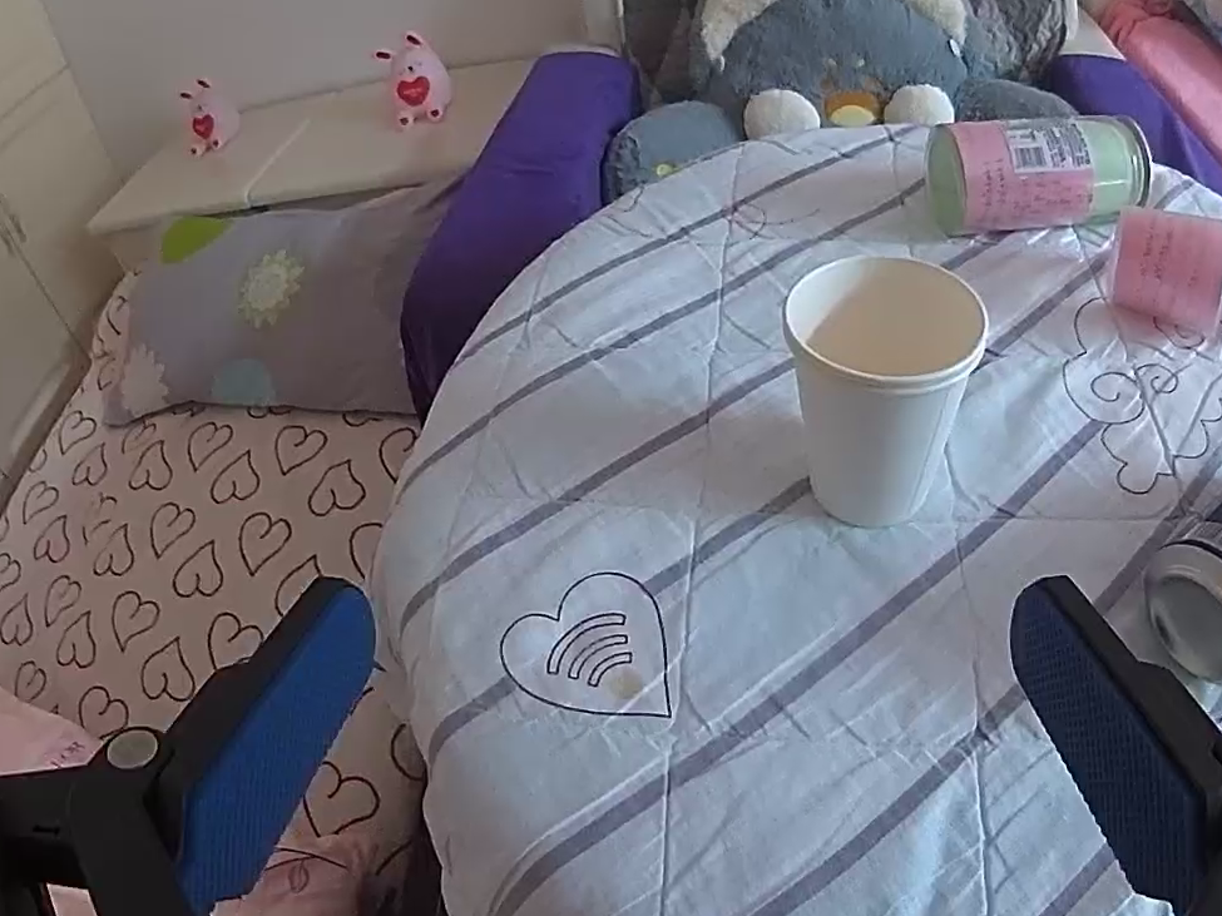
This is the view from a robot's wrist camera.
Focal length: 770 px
State whether the white paper cup at (x=889, y=336) lies to the right or left of the plush toy at (x=423, y=88) as seen in the image. -> Right.
Which direction, right or left, would a robot push the plush toy at (x=423, y=88) to get it to the pink cup at (x=1175, y=263)? -> Right.
In the image, to move the white paper cup at (x=889, y=336) to the plush toy at (x=423, y=88), is the direction down or up? -> Up.
As the image shows it, is the white nightstand at (x=331, y=144) left or right of the white paper cup at (x=889, y=336)? -> Left.
Is the width of the white paper cup at (x=889, y=336) greater than 4.6 cm? -> Yes.
